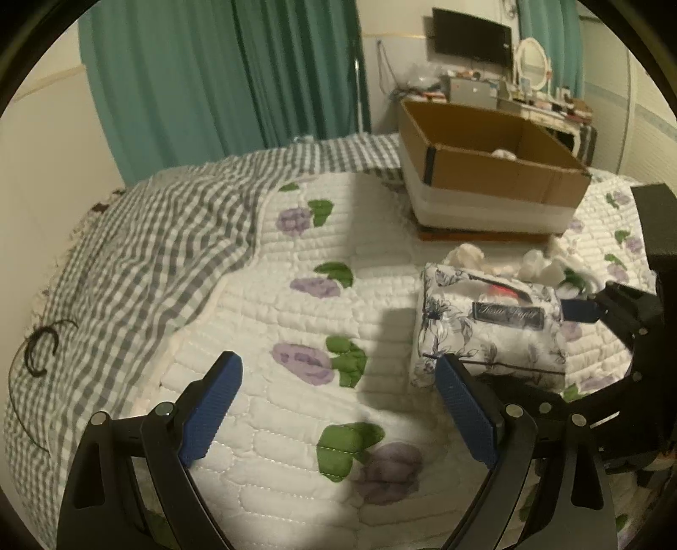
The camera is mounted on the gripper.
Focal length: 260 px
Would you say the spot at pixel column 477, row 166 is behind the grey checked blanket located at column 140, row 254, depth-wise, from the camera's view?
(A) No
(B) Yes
A
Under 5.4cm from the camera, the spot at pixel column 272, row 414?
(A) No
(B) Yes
A
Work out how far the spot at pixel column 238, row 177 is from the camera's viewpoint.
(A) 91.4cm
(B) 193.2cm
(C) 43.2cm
C
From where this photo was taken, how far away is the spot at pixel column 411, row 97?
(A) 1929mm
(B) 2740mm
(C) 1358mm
C
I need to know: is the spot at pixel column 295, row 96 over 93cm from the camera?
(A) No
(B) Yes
B
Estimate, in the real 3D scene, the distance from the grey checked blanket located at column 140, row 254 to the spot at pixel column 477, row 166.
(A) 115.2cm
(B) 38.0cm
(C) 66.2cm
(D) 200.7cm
B
